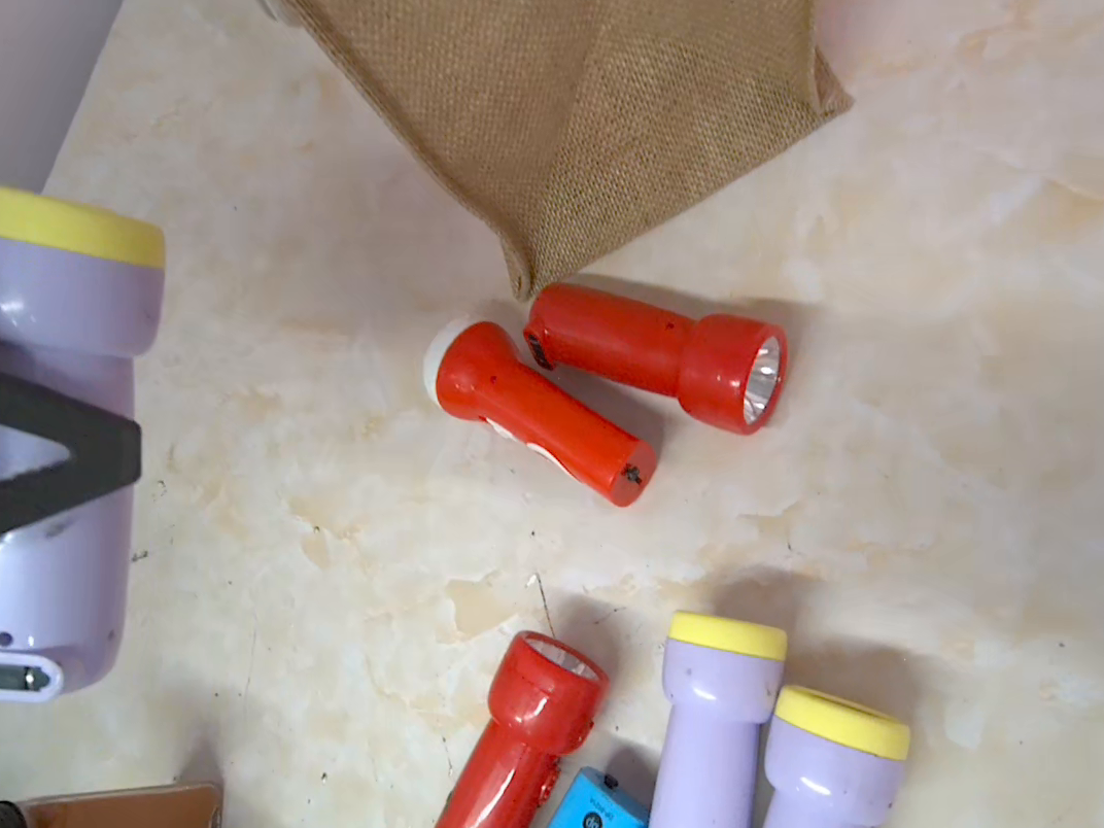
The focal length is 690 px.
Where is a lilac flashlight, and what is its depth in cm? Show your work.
Location: (722, 658)
Edge pixels: (654, 795), (750, 810)
Apparent size = sqrt((750 - 654)**2 + (810 - 795)**2) = 97 px
True size ~ 3.5 cm
Distance from the camera = focal length * true size / apparent size = 690 * 3.5 / 97 = 24.9 cm
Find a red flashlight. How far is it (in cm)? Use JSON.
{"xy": [551, 689], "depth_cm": 27.3}
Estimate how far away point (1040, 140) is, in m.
0.301
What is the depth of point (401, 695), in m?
0.349
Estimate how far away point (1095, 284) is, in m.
0.279
